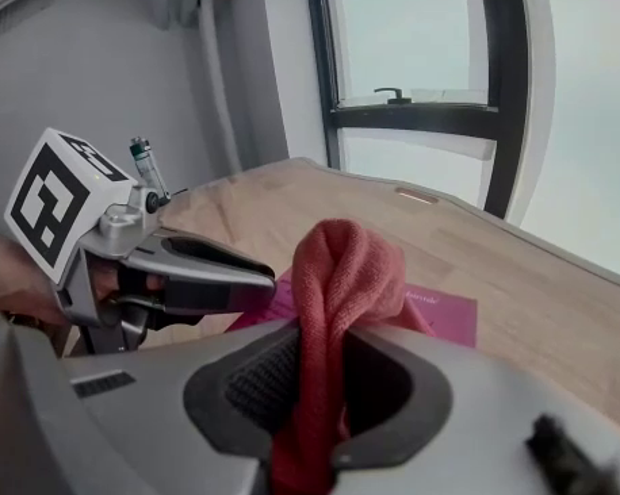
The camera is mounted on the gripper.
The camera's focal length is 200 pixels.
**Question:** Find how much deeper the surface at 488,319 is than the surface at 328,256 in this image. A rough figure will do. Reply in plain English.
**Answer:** 69 millimeters behind.

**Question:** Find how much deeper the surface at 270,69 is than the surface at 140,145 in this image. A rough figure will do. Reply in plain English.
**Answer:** 265 millimeters behind.

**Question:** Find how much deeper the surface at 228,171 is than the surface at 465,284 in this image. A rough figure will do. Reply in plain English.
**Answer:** 1297 millimeters behind.

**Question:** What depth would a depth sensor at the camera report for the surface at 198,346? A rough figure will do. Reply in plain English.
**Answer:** I'd estimate 71 millimeters.

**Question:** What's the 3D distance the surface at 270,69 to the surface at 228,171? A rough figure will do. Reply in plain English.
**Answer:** Best guess: 886 millimeters.

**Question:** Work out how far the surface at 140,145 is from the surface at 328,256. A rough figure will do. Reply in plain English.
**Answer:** It's about 819 millimeters.

